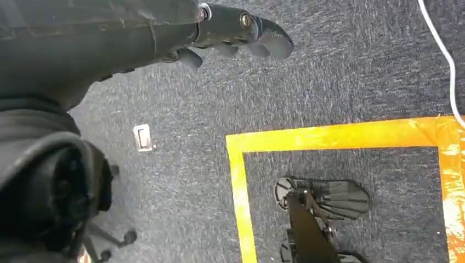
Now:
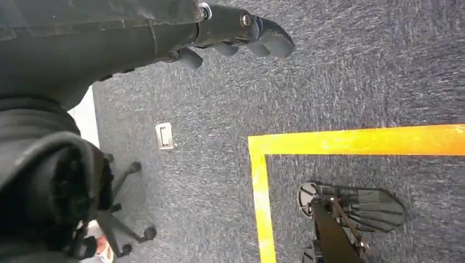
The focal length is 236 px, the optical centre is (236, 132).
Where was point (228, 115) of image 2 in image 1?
[206, 115]
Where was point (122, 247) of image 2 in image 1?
[101, 254]
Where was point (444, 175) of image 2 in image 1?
[401, 164]
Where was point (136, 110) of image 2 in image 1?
[113, 112]
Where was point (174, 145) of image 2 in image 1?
[153, 147]
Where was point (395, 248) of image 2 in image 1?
[362, 233]
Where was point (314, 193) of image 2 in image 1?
[289, 187]
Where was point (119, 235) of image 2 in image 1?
[97, 242]
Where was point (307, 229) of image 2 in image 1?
[284, 222]
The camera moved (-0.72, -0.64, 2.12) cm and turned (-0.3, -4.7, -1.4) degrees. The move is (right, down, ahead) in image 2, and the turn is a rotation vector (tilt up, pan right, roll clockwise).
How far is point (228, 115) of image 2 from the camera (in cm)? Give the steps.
Same point in image 1: (206, 115)
Lens distortion: small
With the camera's turn undone = (206, 115) rotated by (0.3, 4.7, 1.4) degrees = (226, 113)
Parallax in x = 226 - 228 = -2 px, too small to triangulate
Depth ≈ 72.5 cm
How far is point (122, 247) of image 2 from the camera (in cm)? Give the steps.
Same point in image 1: (101, 254)
Lens distortion: small
With the camera's turn undone = (101, 254) rotated by (0.3, 4.7, 1.4) degrees = (123, 244)
Parallax in y = 244 - 247 = -3 px, too small to triangulate
Depth ≈ 115.8 cm
